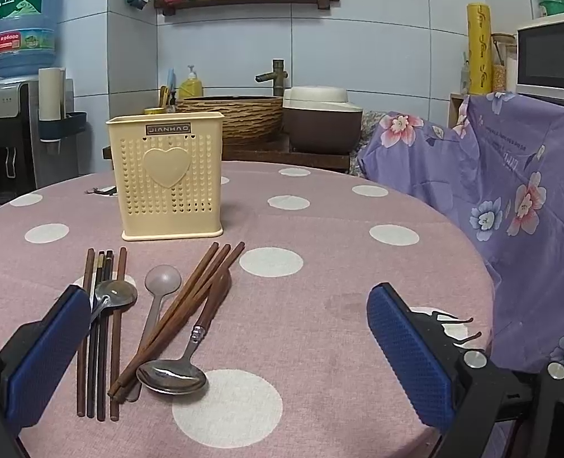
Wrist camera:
Which is further into the scene, the spot at pixel <99, 375> or the cream perforated utensil holder at <170, 181>?
The cream perforated utensil holder at <170, 181>
Which is further into the scene, the basket basin at <236, 117> or the small metal spoon at <114, 294>?
The basket basin
Which is further into the scene, the spot at pixel <114, 433> or the round pink dotted table at <328, 320>?
The round pink dotted table at <328, 320>
Which is further into the scene, the brown handle at <212, 304> or the spot at pixel <343, 381>?
The brown handle at <212, 304>
